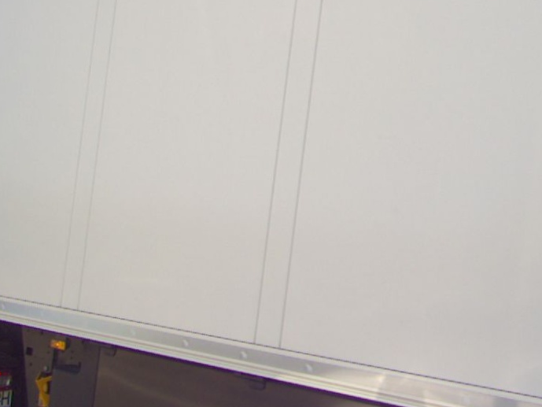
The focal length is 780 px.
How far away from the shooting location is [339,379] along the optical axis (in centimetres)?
268

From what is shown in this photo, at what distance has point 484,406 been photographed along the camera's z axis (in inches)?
88.5

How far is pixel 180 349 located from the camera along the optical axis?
3.21 m

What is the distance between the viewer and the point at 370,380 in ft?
8.48

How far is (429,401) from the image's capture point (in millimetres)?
2412

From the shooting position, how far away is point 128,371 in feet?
14.9

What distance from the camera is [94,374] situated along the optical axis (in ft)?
14.2

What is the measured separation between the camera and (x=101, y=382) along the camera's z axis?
13.8 feet

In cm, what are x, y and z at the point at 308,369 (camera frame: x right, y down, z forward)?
(14, 58, 279)

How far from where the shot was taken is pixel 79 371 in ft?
13.6

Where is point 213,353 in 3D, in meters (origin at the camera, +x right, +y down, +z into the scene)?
(-0.22, 0.57, 3.09)
